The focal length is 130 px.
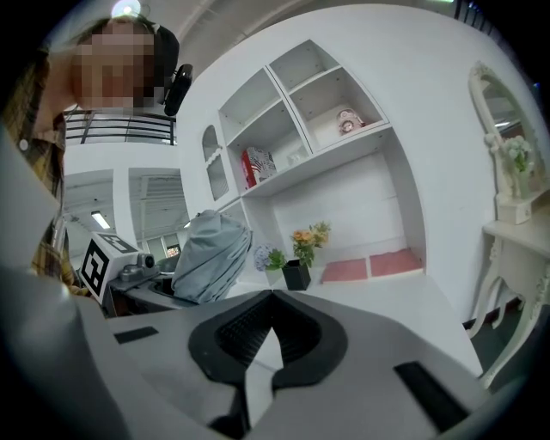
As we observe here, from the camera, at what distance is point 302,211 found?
73.6cm

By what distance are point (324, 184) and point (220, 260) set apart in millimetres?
654

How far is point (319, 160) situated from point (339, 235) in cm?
39.6

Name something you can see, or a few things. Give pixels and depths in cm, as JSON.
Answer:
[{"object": "umbrella", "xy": [207, 253], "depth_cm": 12.0}]

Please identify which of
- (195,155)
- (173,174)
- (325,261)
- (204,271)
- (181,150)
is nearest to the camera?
(204,271)

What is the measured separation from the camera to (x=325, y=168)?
0.56 metres

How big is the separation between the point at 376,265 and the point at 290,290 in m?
0.39

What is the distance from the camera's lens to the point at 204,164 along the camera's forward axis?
2.580ft

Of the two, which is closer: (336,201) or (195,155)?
(336,201)

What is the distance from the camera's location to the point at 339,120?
1.484ft

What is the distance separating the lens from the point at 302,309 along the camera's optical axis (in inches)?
2.96

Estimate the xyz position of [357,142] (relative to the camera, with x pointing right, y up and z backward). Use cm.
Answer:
(28.3, 28.5, -35.2)

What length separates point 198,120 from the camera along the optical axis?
3.951ft

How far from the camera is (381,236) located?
1.718 feet

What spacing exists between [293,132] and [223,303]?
0.85 metres

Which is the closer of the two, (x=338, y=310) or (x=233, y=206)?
(x=338, y=310)

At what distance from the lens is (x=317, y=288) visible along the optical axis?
1.656 feet

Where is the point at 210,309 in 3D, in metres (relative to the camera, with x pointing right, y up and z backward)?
(-0.041, -0.054, -0.069)
